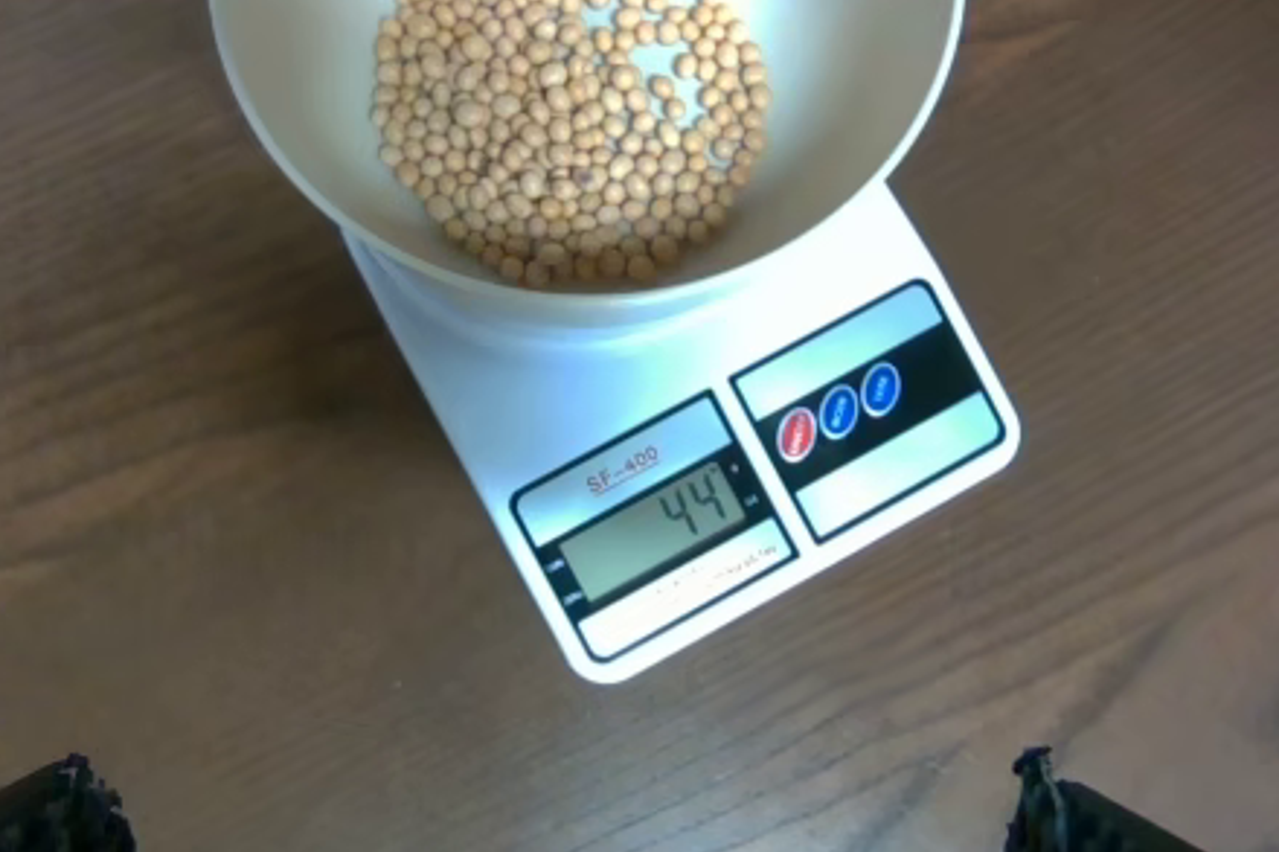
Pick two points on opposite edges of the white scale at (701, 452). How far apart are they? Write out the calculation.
Actual span ~ 15.1 cm
Edges: (469, 470), (915, 233)
Apparent span = sqrt((915 - 469)**2 + (470 - 233)**2) = 505 px
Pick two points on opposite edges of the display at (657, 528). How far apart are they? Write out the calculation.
Actual span ~ 5.2 cm
Edges: (575, 572), (734, 488)
Apparent span = sqrt((734 - 575)**2 + (572 - 488)**2) = 180 px
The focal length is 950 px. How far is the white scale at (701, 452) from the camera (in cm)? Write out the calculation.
Distance = focal length * actual span / apparent span = 950 * 15.1 / 505 = 28.4 cm
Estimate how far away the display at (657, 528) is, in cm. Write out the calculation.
Distance = focal length * actual span / apparent span = 950 * 5.2 / 180 = 27.4 cm
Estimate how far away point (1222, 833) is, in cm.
27.4
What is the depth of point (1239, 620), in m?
0.28
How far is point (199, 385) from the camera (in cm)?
29.6
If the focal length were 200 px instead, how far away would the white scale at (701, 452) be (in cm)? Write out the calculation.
Distance = focal length * actual span / apparent span = 200 * 15.1 / 505 = 6.0 cm
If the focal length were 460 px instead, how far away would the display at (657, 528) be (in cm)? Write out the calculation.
Distance = focal length * actual span / apparent span = 460 * 5.2 / 180 = 13.3 cm
